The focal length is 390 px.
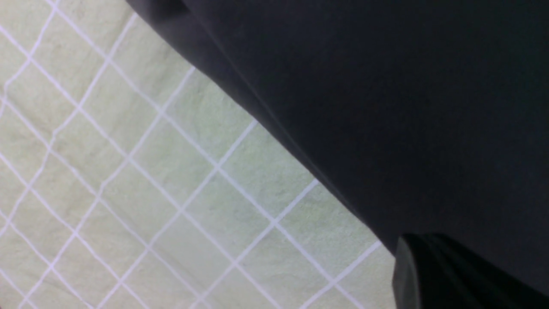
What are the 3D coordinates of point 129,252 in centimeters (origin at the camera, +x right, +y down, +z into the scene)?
(-10.5, 6.3, 26.9)

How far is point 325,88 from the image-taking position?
200 mm

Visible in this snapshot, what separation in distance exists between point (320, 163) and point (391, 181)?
3.9cm

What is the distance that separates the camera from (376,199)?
0.205 m

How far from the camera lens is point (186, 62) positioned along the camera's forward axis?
0.752ft

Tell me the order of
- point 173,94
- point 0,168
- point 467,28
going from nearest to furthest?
point 467,28 → point 173,94 → point 0,168

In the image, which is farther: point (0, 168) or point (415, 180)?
point (0, 168)

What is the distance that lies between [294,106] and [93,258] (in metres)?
0.186

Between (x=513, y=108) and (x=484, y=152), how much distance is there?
2.3 cm

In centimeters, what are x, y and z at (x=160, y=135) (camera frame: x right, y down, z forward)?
(-7.7, -1.6, 24.4)

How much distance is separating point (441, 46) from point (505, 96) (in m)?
0.037

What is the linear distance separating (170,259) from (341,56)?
171mm

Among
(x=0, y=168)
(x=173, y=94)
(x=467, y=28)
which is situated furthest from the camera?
(x=0, y=168)

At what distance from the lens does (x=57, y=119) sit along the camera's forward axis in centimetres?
26.5

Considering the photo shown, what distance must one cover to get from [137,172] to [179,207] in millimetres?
37

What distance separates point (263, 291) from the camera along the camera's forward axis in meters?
0.244

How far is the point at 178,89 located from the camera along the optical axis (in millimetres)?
234

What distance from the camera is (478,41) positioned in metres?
0.178

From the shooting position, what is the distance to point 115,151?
25.6 cm

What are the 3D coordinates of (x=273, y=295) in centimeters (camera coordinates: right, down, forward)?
(-0.5, 8.4, 24.2)

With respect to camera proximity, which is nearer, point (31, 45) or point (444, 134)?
point (444, 134)

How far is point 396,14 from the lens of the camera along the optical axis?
0.185 metres

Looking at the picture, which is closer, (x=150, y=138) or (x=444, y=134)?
(x=444, y=134)
